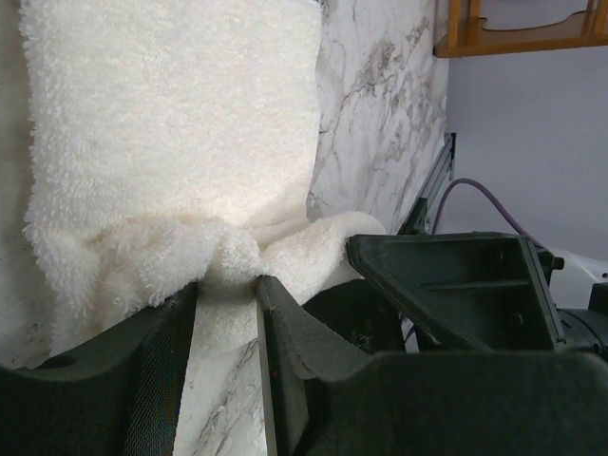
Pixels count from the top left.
Question: gripper pushed 1 inch where it points... still short of the towel seen at [176, 109]? Format: JSON
Answer: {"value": true}

Question: From the wrist camera, does the towel seen at [176, 109] show up left or right of the gripper? Format: JSON
Answer: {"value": "left"}

